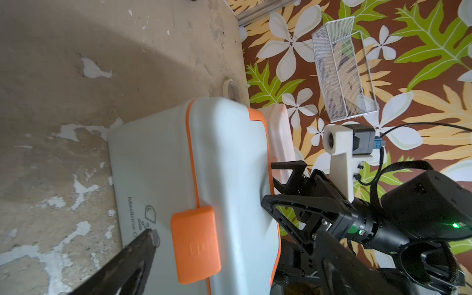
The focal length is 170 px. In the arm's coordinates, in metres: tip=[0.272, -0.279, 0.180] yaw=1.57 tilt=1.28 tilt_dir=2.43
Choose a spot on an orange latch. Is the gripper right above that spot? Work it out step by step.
Orange latch: pixel (195, 245)
Going straight down, the gripper lands at: (76, 227)
Gap right in the image: about 0.015 m
Gap up in the image: about -0.008 m
Image right, in the arm's axes = (cos(yaw), sin(yaw)) = (cos(1.57), sin(1.57)) = (0.001, 1.000)
Image up, in the arm's axes = (-sin(yaw), cos(yaw)) = (-1.000, 0.001)
Move = gap right * image right + gap up * image up = 0.015 * (0.001, 1.000) + (-0.008) * (-1.000, 0.001) = (0.008, 0.015) m
New position = tip + move = (0.272, -0.279) + (0.008, 0.015) = (0.280, -0.264) m
Length of the move = sqrt(0.008^2 + 0.015^2) = 0.017 m
Lined up (within 0.02 m)? 0.017 < 0.02, so yes
